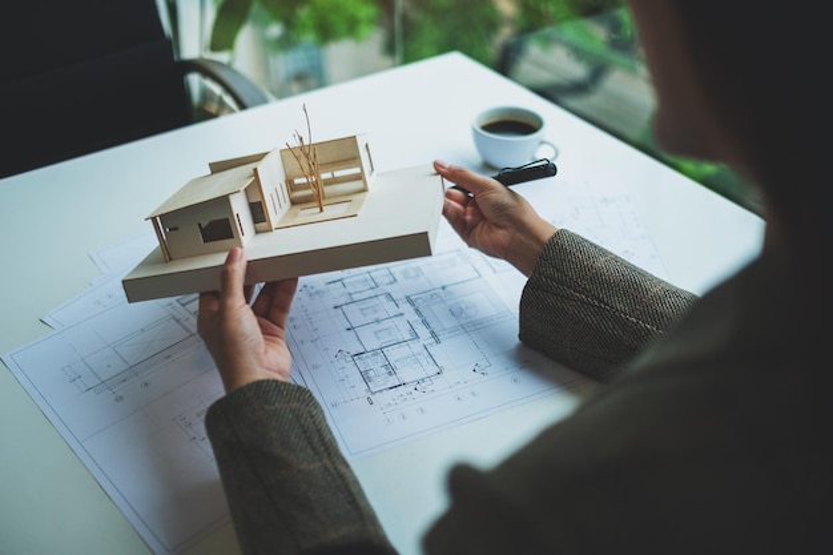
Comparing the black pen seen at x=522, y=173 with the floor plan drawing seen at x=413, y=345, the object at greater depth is the black pen.
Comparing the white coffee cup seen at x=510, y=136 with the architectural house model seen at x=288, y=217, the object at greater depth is the white coffee cup.
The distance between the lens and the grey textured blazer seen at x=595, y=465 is 61 cm.
